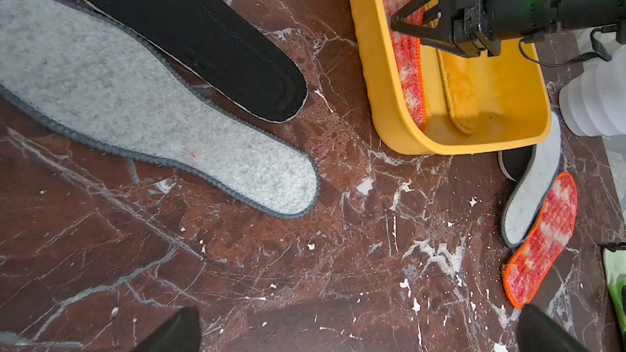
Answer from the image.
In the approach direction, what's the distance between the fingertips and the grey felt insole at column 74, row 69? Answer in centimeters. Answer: about 14.9 centimeters
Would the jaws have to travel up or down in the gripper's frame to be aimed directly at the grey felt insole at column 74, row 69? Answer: up
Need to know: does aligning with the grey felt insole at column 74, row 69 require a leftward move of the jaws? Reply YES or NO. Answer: YES
